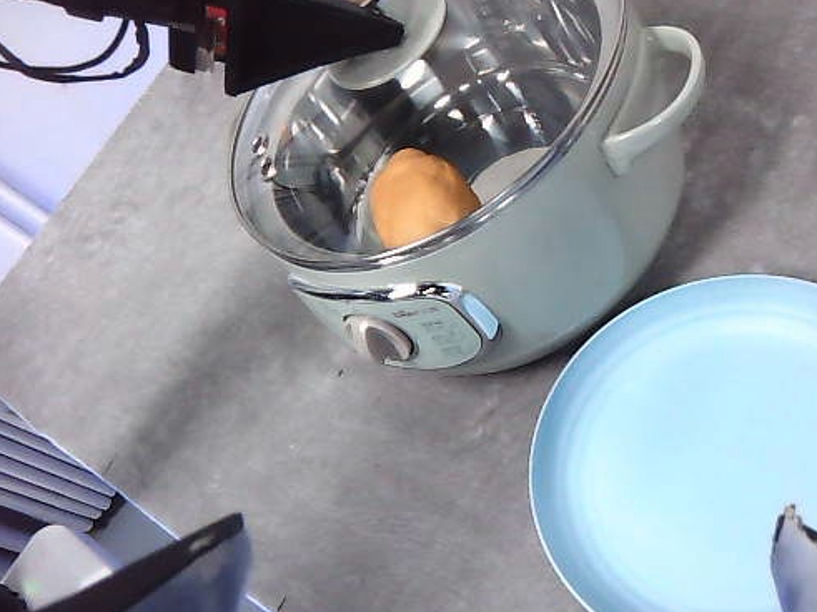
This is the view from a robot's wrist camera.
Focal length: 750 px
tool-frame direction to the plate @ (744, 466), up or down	down
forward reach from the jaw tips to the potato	30.9 centimeters
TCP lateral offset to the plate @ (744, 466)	11.8 centimeters to the right
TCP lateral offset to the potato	5.0 centimeters to the left
